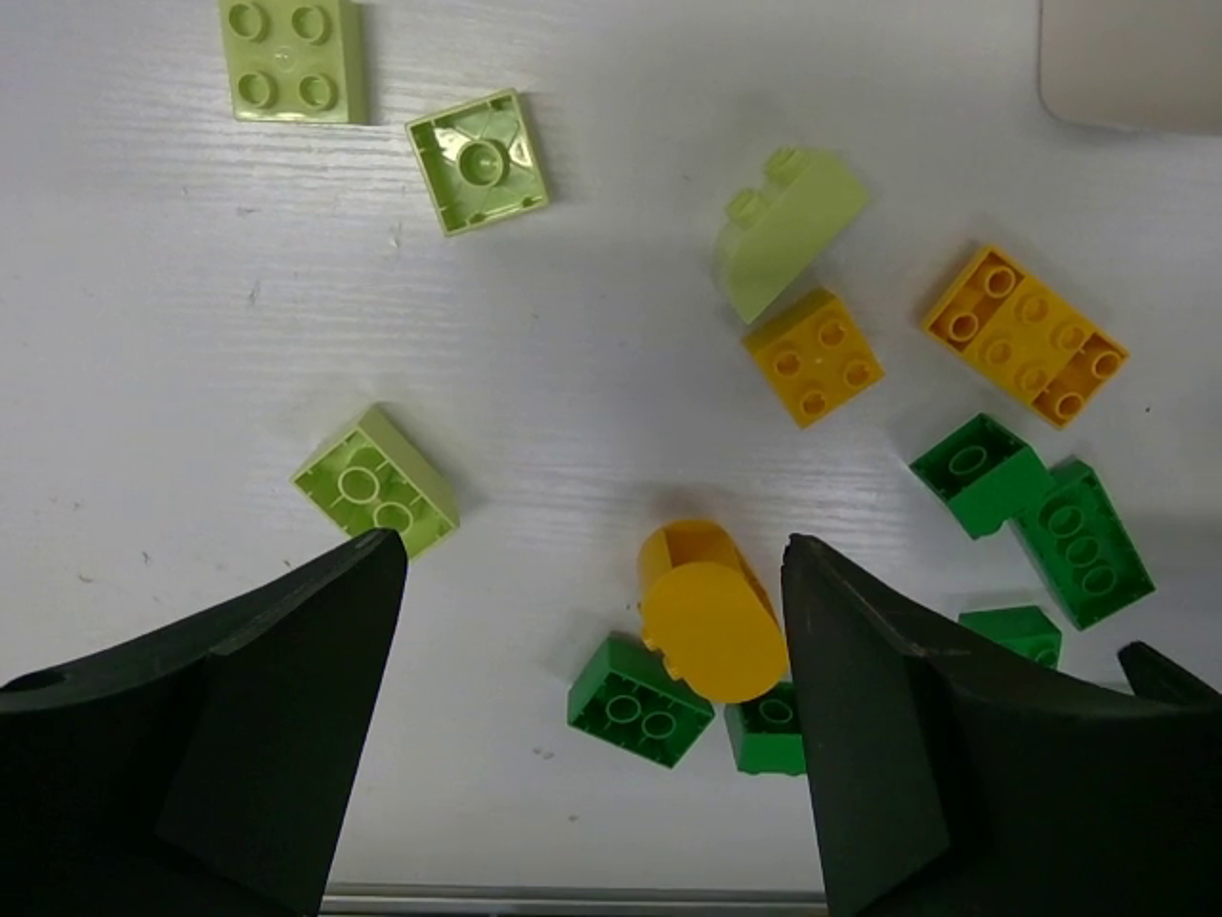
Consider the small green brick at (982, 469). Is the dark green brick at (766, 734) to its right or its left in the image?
left

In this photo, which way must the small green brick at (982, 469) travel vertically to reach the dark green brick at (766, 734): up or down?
down

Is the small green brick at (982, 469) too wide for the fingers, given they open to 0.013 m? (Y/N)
Y

